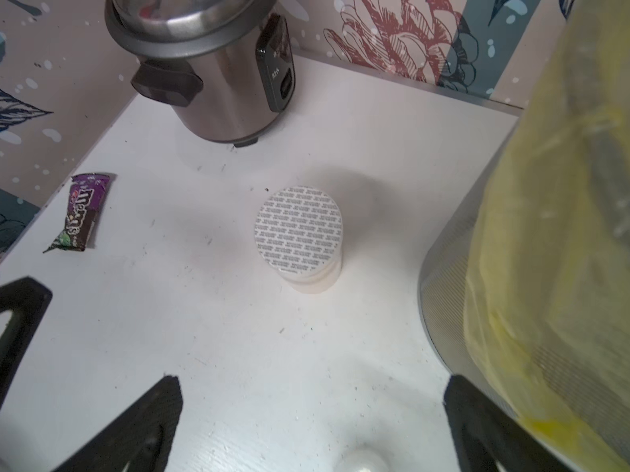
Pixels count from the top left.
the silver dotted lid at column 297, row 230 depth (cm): 24.9
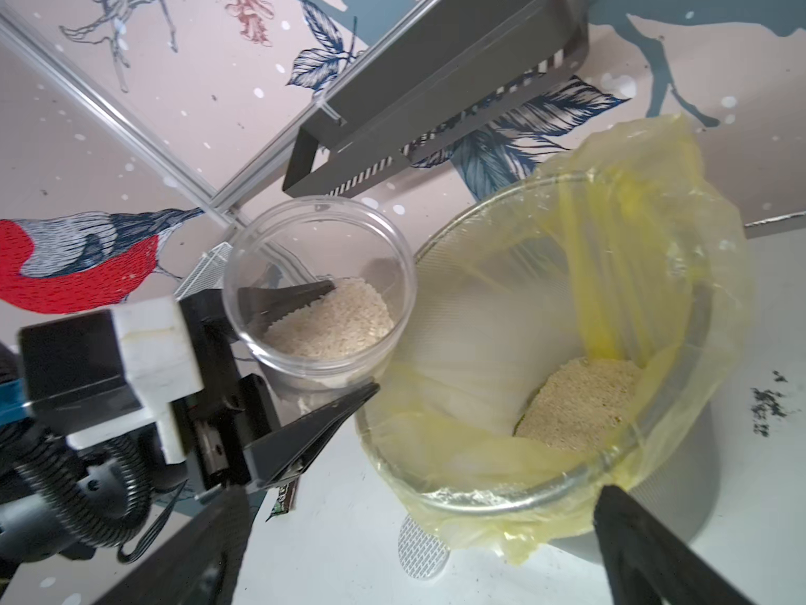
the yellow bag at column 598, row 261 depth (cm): 32.0
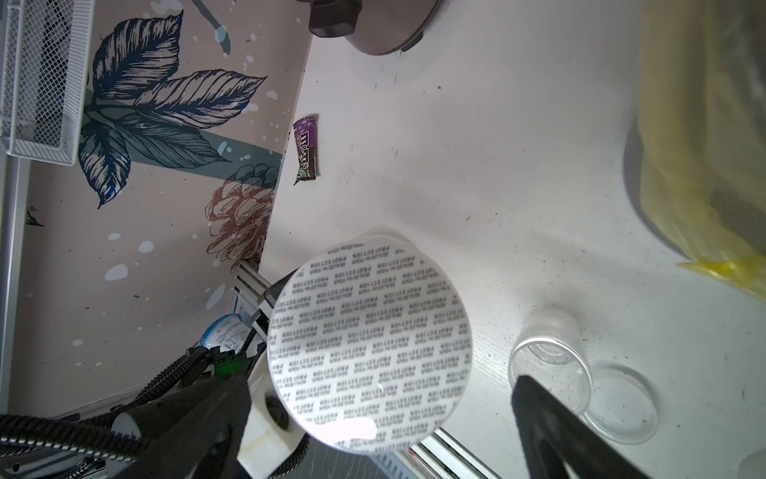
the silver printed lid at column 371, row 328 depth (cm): 10.9
